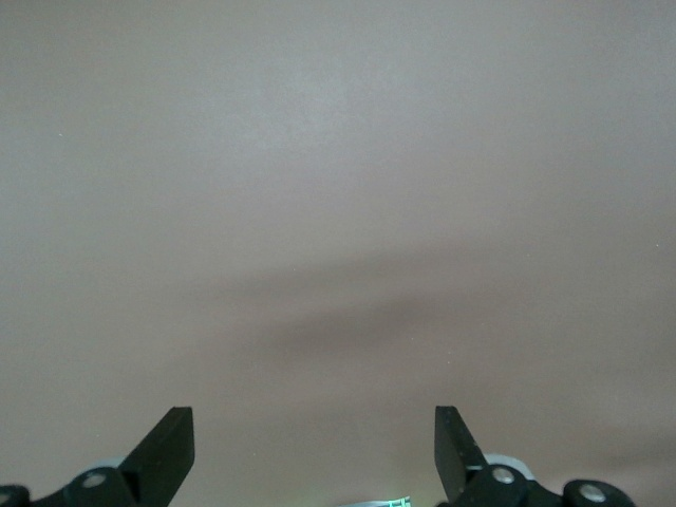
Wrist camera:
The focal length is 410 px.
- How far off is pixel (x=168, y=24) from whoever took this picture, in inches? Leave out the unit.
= 20.0
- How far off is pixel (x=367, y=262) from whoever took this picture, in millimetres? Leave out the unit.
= 580
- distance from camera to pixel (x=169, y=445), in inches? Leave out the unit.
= 5.1
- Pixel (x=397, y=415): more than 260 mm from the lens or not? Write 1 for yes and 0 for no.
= 1
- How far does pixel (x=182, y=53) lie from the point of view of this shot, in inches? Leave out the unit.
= 20.3
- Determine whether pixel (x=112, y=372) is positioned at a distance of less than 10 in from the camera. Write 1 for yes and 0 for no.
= 0
